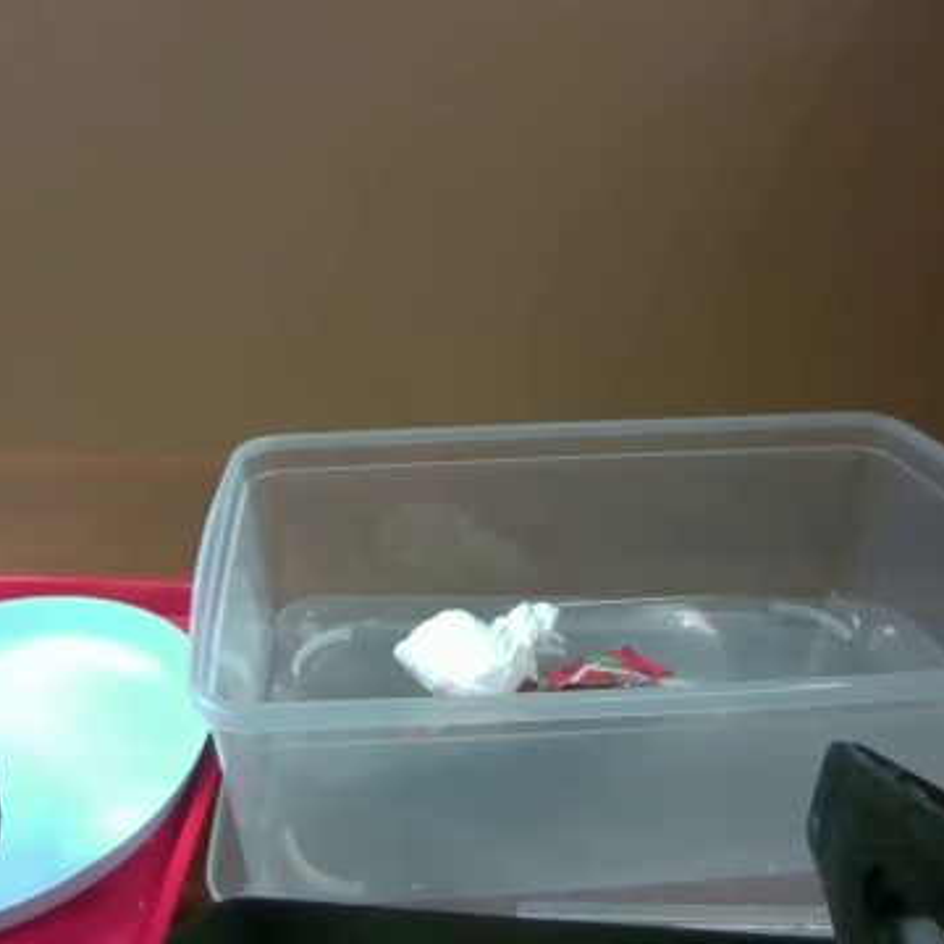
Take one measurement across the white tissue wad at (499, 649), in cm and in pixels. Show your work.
Physical size ~ 7.4 cm
Opposite edges: (397, 657), (562, 645)
Apparent size = sqrt((562 - 397)**2 + (657 - 645)**2) = 165 px
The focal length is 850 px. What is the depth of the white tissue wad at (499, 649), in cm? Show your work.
Depth = focal length * physical size / apparent size = 850 * 7.4 / 165 = 38.1 cm
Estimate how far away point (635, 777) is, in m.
0.25
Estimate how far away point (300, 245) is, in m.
0.57
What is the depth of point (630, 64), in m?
0.51
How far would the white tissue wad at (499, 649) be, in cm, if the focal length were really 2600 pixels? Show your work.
Depth = focal length * physical size / apparent size = 2600 * 7.4 / 165 = 116.6 cm
